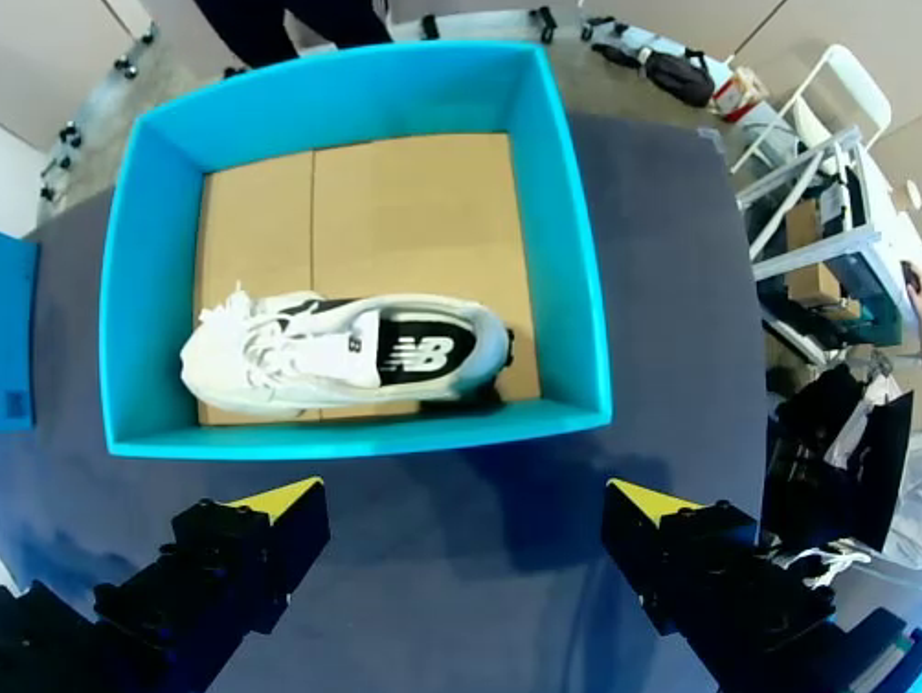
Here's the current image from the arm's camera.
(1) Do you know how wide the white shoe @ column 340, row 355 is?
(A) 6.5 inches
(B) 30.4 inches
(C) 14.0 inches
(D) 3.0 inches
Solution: D
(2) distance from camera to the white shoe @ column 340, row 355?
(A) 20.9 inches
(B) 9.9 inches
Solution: B
